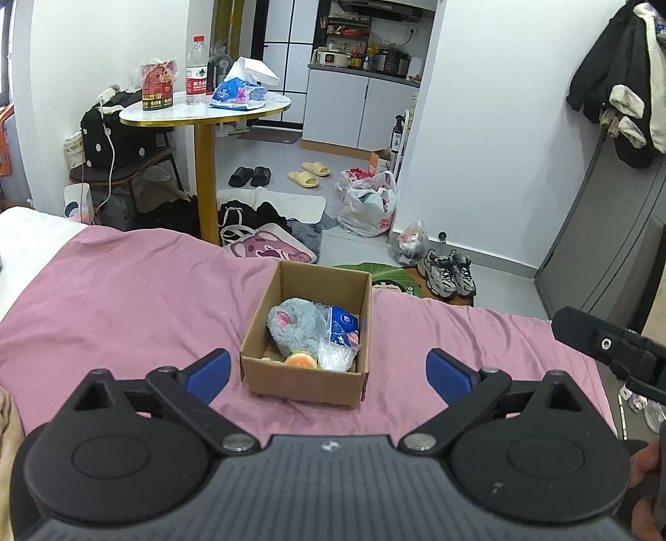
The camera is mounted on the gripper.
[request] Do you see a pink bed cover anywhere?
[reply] Yes.
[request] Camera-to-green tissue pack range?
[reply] No green tissue pack visible.
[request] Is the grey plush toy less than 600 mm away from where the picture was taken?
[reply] Yes.
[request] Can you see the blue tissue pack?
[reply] Yes.
